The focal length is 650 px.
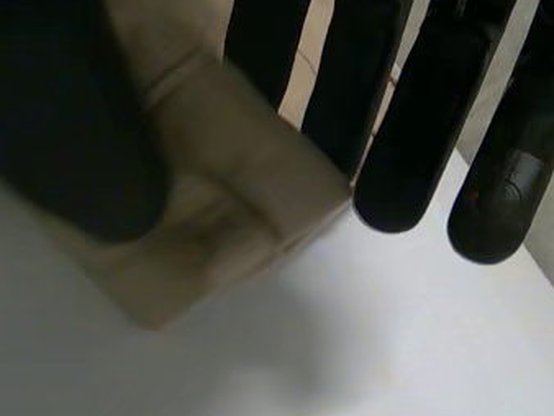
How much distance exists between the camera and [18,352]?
19.7cm

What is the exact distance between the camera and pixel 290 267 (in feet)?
0.963

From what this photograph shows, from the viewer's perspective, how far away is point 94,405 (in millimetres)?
201

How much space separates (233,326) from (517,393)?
0.189 meters

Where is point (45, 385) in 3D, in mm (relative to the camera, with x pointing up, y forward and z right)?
(-55, 196, -71)

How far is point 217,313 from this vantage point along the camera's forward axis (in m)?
0.253

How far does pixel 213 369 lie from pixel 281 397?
0.031 m

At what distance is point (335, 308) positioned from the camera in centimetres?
29.6

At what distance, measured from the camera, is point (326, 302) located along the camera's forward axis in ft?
0.971

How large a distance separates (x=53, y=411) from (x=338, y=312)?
0.466 feet

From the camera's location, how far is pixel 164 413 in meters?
0.214

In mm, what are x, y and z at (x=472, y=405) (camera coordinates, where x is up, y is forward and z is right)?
(-100, 320, 100)

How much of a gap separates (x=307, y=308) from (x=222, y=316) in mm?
47

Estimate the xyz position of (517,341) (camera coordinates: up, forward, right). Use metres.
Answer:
(-0.082, 0.387, 0.147)

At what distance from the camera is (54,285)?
217 mm

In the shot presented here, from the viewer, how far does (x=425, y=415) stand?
29.4cm

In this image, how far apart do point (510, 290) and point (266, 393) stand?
0.237 m

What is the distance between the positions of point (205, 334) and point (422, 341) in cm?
13.1
